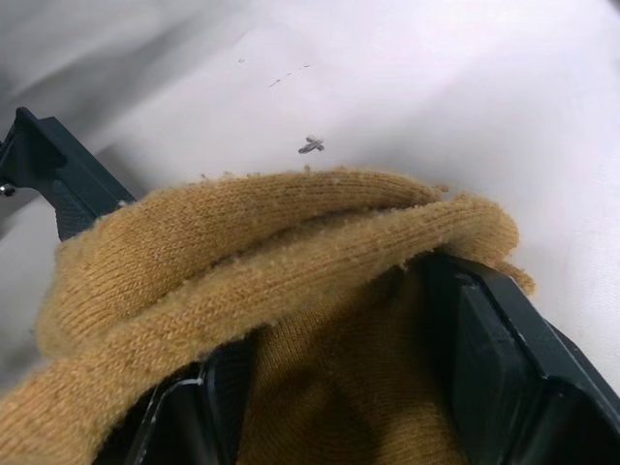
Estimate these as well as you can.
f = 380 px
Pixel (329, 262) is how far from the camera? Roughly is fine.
6 cm
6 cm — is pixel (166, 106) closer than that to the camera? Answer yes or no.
no
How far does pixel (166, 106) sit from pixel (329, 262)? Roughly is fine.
11 cm
